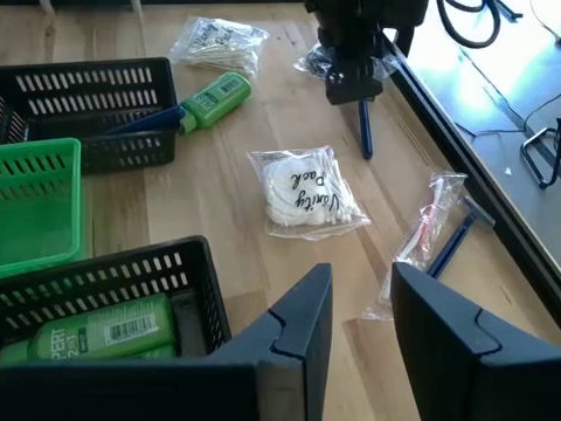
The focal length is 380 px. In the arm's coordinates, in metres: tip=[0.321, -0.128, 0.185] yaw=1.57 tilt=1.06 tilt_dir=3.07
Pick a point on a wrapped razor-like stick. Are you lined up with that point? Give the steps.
Wrapped razor-like stick: at (435, 234)
Spot straight below the gripper: (310, 417)
Offset right in the image ≈ 0.114 m
Offset up in the image ≈ 0.161 m
Image right, in the arm's axes = (cos(yaw), sin(yaw)) = (cos(1.57), sin(1.57)) = (0.001, 1.000)
Image up, in the arm's axes = (-sin(yaw), cos(yaw)) = (-1.000, 0.001)
Move = offset right × image right + offset up × image up = 0.114 × (0.001, 1.000) + 0.161 × (-1.000, 0.001) = (-0.161, 0.114) m
New position = tip + move = (0.321, -0.128) + (-0.161, 0.114) = (0.160, -0.014) m
Length of the move = √((-0.161)² + 0.114²) = 0.197 m
Lined up (within 0.02 m)? 0.197 ≥ 0.02, so no
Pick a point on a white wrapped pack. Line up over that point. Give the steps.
White wrapped pack: at (299, 192)
Spot straight below the gripper: (310, 417)
Offset right in the image ≈ -0.019 m
Offset up in the image ≈ 0.175 m
Image right, in the arm's axes = (cos(yaw), sin(yaw)) = (cos(1.57), sin(1.57)) = (0.001, 1.000)
Image up, in the arm's axes = (-sin(yaw), cos(yaw)) = (-1.000, 0.001)
Move = offset right × image right + offset up × image up = -0.019 × (0.001, 1.000) + 0.175 × (-1.000, 0.001) = (-0.175, -0.019) m
New position = tip + move = (0.321, -0.128) + (-0.175, -0.019) = (0.146, -0.147) m
Length of the move = √((-0.175)² + (-0.019)²) = 0.176 m
Lined up before moving (within 0.02 m)? 0.176 ≥ 0.02, so no
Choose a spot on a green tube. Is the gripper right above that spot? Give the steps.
Green tube: at (217, 96)
Spot straight below the gripper: (310, 417)
Offset right in the image ≈ -0.116 m
Offset up in the image ≈ 0.297 m
Image right, in the arm's axes = (cos(yaw), sin(yaw)) = (cos(1.57), sin(1.57)) = (0.001, 1.000)
Image up, in the arm's axes = (-sin(yaw), cos(yaw)) = (-1.000, 0.001)
Move = offset right × image right + offset up × image up = -0.116 × (0.001, 1.000) + 0.297 × (-1.000, 0.001) = (-0.297, -0.116) m
New position = tip + move = (0.321, -0.128) + (-0.297, -0.116) = (0.024, -0.244) m
Length of the move = √((-0.297)² + (-0.116)²) = 0.319 m
Lined up (within 0.02 m)? 0.319 ≥ 0.02, so no
